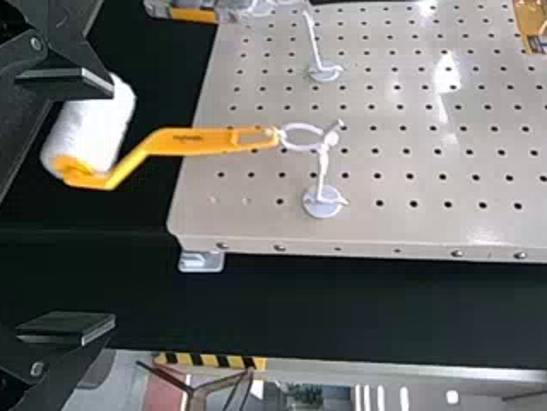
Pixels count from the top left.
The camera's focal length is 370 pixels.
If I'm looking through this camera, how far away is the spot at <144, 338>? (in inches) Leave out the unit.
13.7
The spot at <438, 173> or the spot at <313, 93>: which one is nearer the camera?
spot at <438, 173>
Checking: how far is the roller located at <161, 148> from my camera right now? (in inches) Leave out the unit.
10.3
